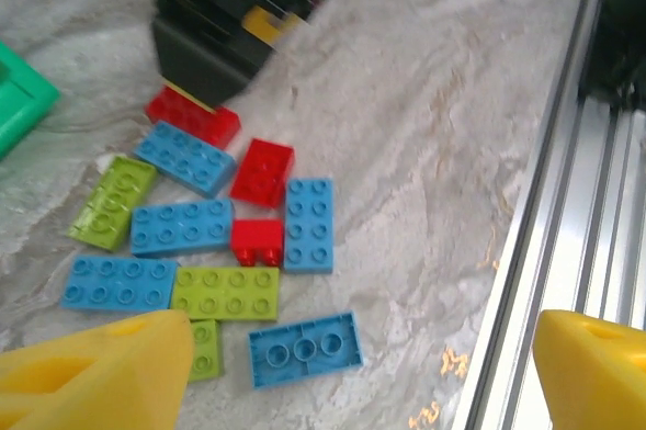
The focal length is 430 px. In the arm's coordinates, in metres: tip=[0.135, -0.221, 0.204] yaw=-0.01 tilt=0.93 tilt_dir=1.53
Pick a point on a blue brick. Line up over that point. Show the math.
Blue brick: at (291, 353)
Where the gripper would land: (348, 378)
Error right in the image: about -0.034 m
Error up in the image: about 0.013 m
Image right, in the arm's axes = (cos(yaw), sin(yaw)) = (cos(-0.01), sin(-0.01)) = (1.000, -0.010)
Image up, in the arm's axes = (-sin(yaw), cos(yaw)) = (0.010, 1.000)
Move = error right * image right + error up * image up = -0.034 * (1.000, -0.010) + 0.013 * (0.010, 1.000) = (-0.034, 0.013) m
Target = tip + move = (0.135, -0.221) + (-0.034, 0.013) = (0.101, -0.208) m
Length of the move = sqrt((-0.034)^2 + 0.013^2) = 0.036 m
Already lined up (within 0.02 m)? 0.036 >= 0.02, so no
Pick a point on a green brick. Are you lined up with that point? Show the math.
Green brick: at (205, 331)
Where the gripper would land: (348, 378)
Error right in the image: about -0.085 m
Error up in the image: about 0.023 m
Image right, in the arm's axes = (cos(yaw), sin(yaw)) = (cos(-0.01), sin(-0.01)) = (1.000, -0.010)
Image up, in the arm's axes = (-sin(yaw), cos(yaw)) = (0.010, 1.000)
Move = error right * image right + error up * image up = -0.085 * (1.000, -0.010) + 0.023 * (0.010, 1.000) = (-0.085, 0.024) m
Target = tip + move = (0.135, -0.221) + (-0.085, 0.024) = (0.050, -0.197) m
Length of the move = sqrt((-0.085)^2 + 0.024^2) = 0.088 m
Lined up (within 0.02 m)? 0.088 >= 0.02, so no
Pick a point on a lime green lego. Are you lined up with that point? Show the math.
Lime green lego: at (101, 225)
Where the gripper would land: (348, 378)
Error right in the image: about -0.169 m
Error up in the image: about 0.091 m
Image right, in the arm's axes = (cos(yaw), sin(yaw)) = (cos(-0.01), sin(-0.01)) = (1.000, -0.010)
Image up, in the arm's axes = (-sin(yaw), cos(yaw)) = (0.010, 1.000)
Move = error right * image right + error up * image up = -0.169 * (1.000, -0.010) + 0.091 * (0.010, 1.000) = (-0.168, 0.093) m
Target = tip + move = (0.135, -0.221) + (-0.168, 0.093) = (-0.033, -0.128) m
Length of the move = sqrt((-0.168)^2 + 0.093^2) = 0.192 m
Lined up (within 0.02 m)? 0.192 >= 0.02, so no
